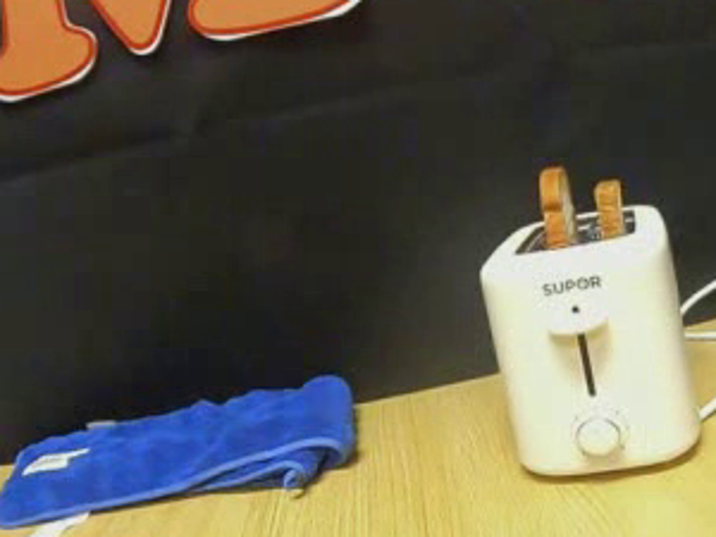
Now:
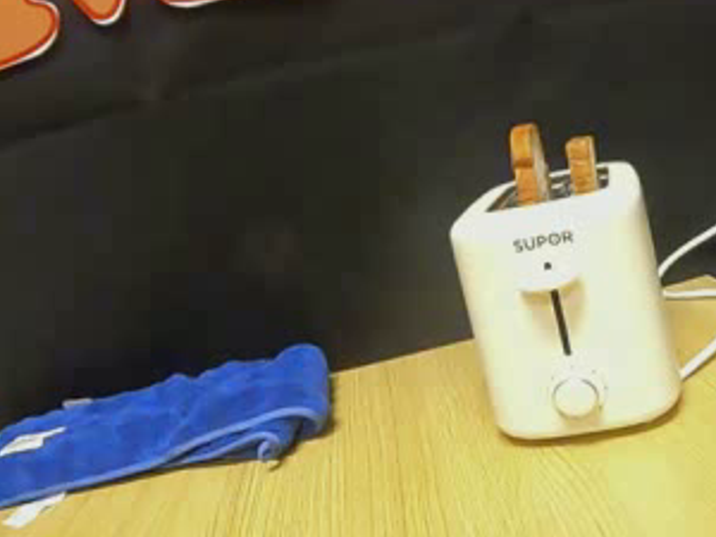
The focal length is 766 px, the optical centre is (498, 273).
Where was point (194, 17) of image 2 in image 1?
[231, 50]
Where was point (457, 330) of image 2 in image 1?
[481, 367]
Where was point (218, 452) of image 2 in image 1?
[243, 479]
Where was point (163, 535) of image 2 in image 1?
out of view
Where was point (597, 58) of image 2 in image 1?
[626, 100]
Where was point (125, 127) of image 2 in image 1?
[159, 155]
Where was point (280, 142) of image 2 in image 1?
[312, 175]
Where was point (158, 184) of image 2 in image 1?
[191, 213]
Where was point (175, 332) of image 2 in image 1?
[202, 359]
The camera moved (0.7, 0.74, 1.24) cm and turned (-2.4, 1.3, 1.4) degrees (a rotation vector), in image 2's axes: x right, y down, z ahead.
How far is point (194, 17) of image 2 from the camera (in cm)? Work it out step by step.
Same point in image 1: (231, 50)
Lens distortion: too large to triangulate
Depth ≈ 56.7 cm
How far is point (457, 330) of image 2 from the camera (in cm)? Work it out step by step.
Same point in image 1: (481, 367)
Lens distortion: too large to triangulate
Depth ≈ 66.9 cm
